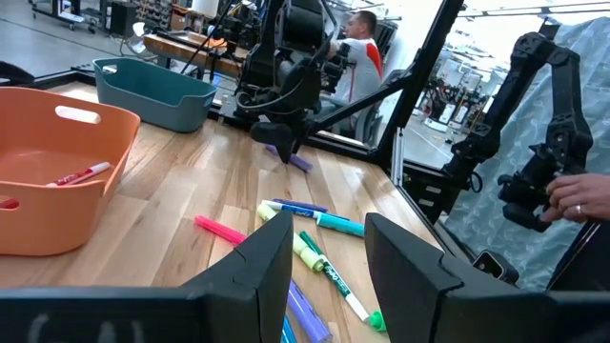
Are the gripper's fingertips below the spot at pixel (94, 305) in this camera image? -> No.
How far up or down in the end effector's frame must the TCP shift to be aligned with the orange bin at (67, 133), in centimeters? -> The up/down offset of the orange bin at (67, 133) from the tool axis, in the gripper frame, is 2.7 cm down.
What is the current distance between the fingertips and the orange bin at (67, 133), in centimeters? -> The distance separating the orange bin at (67, 133) from the fingertips is 42.7 cm.
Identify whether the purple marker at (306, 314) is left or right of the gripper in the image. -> In the photo, the purple marker at (306, 314) is found to the left of the gripper.
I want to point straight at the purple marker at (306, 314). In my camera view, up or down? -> For the jaws to point directly at the purple marker at (306, 314), the camera frame direction is down.
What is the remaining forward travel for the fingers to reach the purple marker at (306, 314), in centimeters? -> The remaining forward travel before the fingers are even with the purple marker at (306, 314) is 12.6 cm.
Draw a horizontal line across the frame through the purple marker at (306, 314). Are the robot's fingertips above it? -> Yes.
